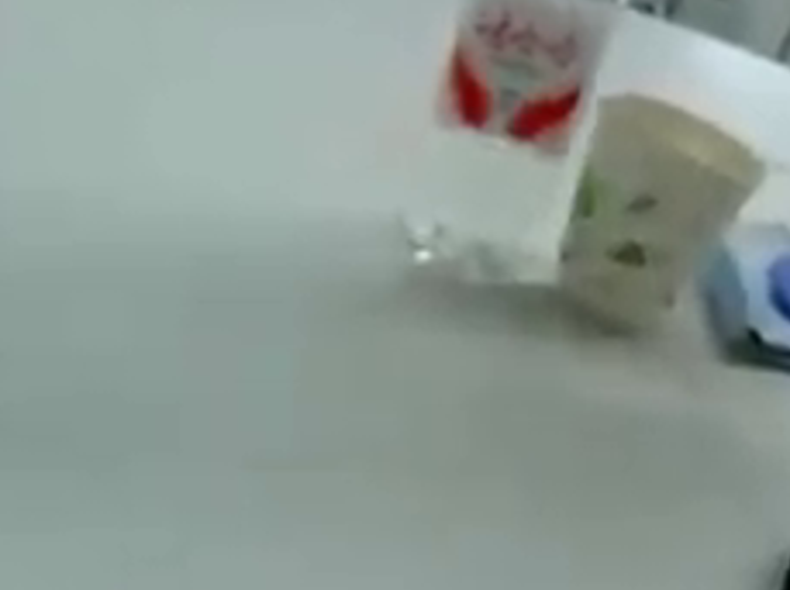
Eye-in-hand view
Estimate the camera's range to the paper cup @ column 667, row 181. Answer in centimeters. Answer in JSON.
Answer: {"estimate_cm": 25.0}
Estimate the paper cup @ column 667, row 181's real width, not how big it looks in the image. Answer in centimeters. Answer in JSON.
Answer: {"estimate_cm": 5.5}
